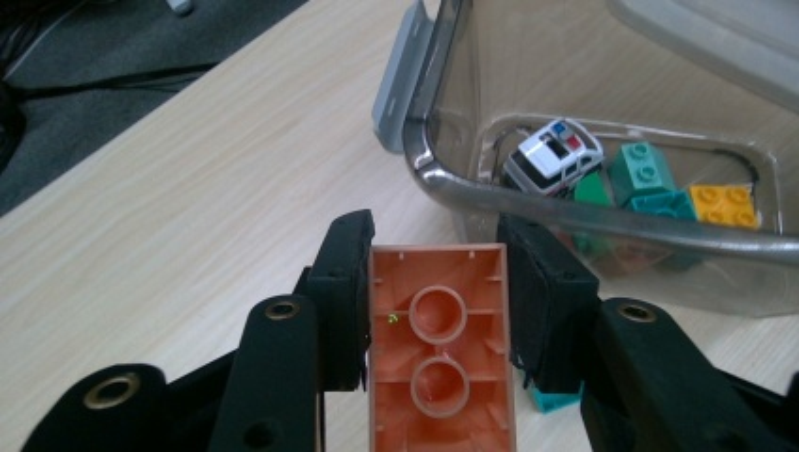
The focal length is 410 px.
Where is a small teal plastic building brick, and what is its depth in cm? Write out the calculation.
Position in the image: (639, 172)
Endpoints: (629, 143), (646, 195)
Size in pixels = √((646 - 629)² + (195 - 143)²) = 55 px
True size ≈ 3.4 cm
Depth = focal length · true size / size in pixels = 410 · 3.4 / 55 = 25.3 cm
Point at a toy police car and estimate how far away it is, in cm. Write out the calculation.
Position in the image: (558, 155)
Endpoints: (533, 133), (572, 187)
Size in pixels = √((572 - 533)² + (187 - 133)²) = 67 px
True size ≈ 4.4 cm
Depth = focal length · true size / size in pixels = 410 · 4.4 / 67 = 26.9 cm
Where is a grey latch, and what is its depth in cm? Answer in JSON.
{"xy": [392, 102], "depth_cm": 19.3}
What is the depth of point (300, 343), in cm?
6.2
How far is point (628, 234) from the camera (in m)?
0.139
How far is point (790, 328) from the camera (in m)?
0.233
